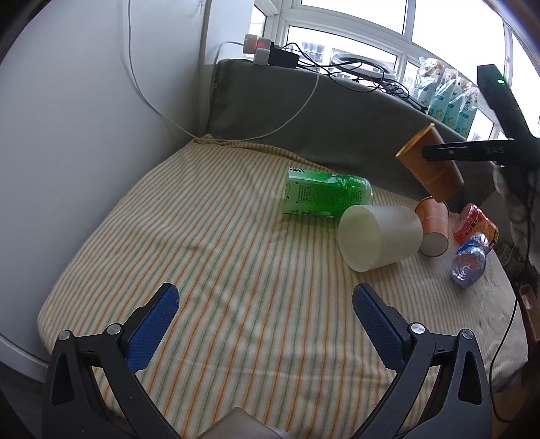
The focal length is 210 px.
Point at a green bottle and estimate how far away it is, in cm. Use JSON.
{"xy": [312, 192], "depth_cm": 25.1}
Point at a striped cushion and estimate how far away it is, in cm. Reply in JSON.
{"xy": [265, 334], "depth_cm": 15.8}
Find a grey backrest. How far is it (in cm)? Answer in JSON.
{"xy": [351, 131], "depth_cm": 39.0}
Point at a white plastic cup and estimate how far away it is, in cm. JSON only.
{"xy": [375, 236], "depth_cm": 18.4}
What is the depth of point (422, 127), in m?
0.333
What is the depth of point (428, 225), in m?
0.246
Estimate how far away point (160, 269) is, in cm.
18.8
